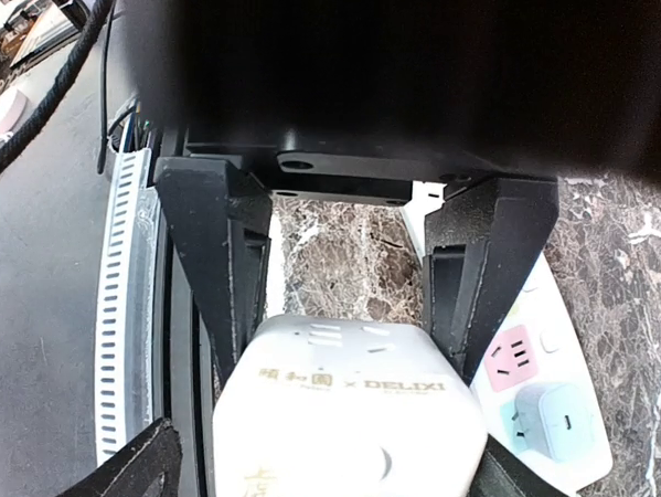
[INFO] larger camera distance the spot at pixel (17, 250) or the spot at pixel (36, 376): the spot at pixel (17, 250)
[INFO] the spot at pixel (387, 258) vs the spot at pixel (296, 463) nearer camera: the spot at pixel (296, 463)
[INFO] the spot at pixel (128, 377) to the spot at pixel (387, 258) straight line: 23.8cm
